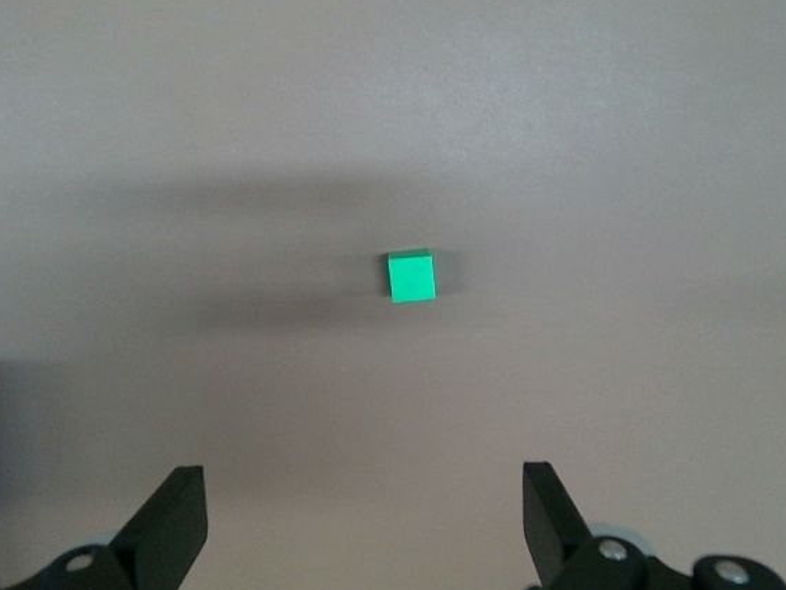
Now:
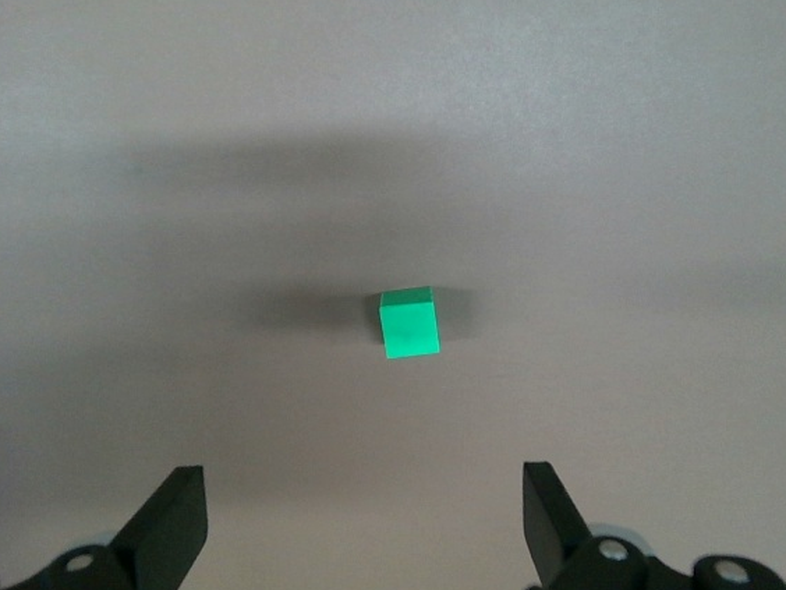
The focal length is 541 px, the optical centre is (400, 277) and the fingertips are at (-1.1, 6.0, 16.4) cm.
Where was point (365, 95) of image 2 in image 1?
[361, 117]
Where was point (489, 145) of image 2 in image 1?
[482, 159]
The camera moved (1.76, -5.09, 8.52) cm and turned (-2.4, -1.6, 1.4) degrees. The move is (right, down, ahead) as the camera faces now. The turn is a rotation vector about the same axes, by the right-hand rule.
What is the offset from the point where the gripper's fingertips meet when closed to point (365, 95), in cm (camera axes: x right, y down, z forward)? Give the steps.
Match in image 1: (361, 117)
Lens distortion: small
Corrected for the turn = (361, 117) rotated by (2.4, 1.6, -1.4) degrees = (372, 93)
Disparity in x = 372 - 365 = 7 px, too small to triangulate
Depth by eye ~ 34.5 cm
Right of the camera = (x - centre x) * depth / focal length = (365 - 400) * 34.5 / 541 = -2.2 cm
Down from the camera = (y - centre y) * depth / focal length = (95 - 277) * 34.5 / 541 = -11.6 cm
From the fingertips = (right, down, depth) - fingertips = (-2.2, -11.6, 34.5) - (-1.1, 6.0, 16.4) = (-1.1, -17.6, 18.1) cm
Between the fingers? no
